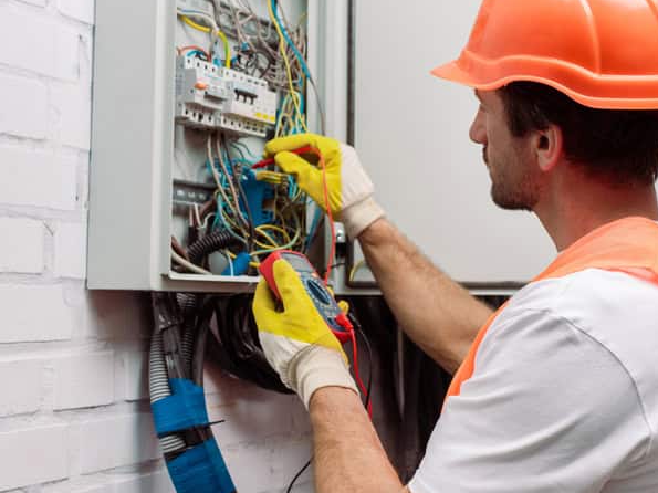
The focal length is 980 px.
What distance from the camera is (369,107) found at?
1808mm

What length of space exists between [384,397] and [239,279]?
73 cm

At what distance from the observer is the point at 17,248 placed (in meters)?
1.33

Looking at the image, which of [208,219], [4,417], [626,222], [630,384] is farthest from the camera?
[208,219]

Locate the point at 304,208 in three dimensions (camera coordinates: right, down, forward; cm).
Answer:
(-4, -7, 177)

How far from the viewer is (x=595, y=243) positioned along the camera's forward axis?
108 cm

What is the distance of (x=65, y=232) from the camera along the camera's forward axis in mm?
1407

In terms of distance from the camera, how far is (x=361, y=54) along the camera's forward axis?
1816mm

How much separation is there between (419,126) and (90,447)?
2.57ft

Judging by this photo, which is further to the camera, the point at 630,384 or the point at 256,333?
the point at 256,333

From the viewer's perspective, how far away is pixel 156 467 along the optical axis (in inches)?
61.3

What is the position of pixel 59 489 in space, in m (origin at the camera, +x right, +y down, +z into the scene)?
(-0.37, 0.33, 1.39)

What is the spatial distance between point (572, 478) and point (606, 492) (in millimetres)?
79

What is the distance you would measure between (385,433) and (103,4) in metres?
1.13

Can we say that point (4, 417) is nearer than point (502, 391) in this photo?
No

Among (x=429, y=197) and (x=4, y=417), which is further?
(x=429, y=197)

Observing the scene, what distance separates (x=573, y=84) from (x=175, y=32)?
59 centimetres

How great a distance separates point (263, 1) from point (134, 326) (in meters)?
0.65

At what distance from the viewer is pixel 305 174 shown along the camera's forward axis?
5.41 feet

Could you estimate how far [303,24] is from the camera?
6.07ft

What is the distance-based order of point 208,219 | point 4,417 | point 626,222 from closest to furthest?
point 626,222 < point 4,417 < point 208,219

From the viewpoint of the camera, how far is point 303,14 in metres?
1.85

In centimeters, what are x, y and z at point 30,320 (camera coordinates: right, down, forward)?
(-40, 10, 135)
